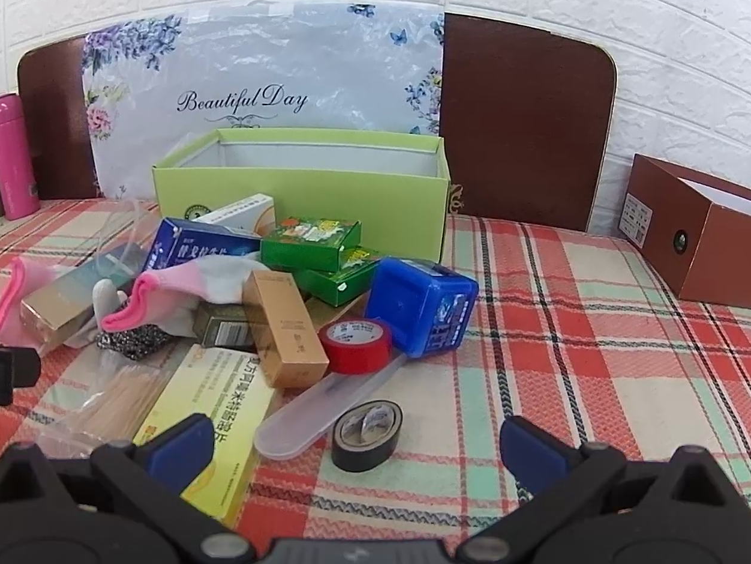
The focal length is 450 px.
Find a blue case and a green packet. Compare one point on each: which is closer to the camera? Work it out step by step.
Blue case: pixel (425, 301), depth ~ 28.3 cm
Green packet: pixel (299, 244), depth ~ 31.8 cm
Compare the depths: 28.3 < 31.8
Answer: blue case
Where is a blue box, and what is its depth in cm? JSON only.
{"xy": [182, 241], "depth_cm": 26.2}
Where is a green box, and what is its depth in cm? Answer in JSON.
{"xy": [388, 181], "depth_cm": 36.3}
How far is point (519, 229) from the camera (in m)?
0.487
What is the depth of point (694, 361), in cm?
30.9
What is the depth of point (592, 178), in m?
0.482
